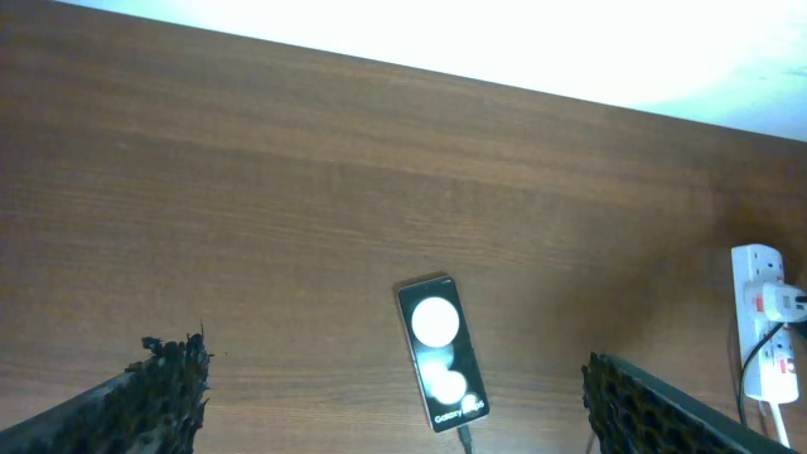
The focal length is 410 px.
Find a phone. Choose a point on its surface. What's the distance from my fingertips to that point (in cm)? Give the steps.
Where the fingertips would meet: pixel (400, 372), depth ≈ 9.5 cm
Phone: pixel (438, 336), depth ≈ 47.3 cm
Forward = object depth - fingertip depth = 47.3 - 9.5 = 37.8 cm
Right of the fingertips ≈ 4.0 cm
Down from the fingertips ≈ 9.1 cm
Distance = sqrt(forward^2 + right^2 + down^2) = sqrt(37.8^2 + 4.0^2 + 9.1^2) = 39.1 cm
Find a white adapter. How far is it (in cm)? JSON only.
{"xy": [772, 385], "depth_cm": 52.8}
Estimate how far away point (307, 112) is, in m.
0.50
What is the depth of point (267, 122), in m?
0.49
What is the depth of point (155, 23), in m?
0.49
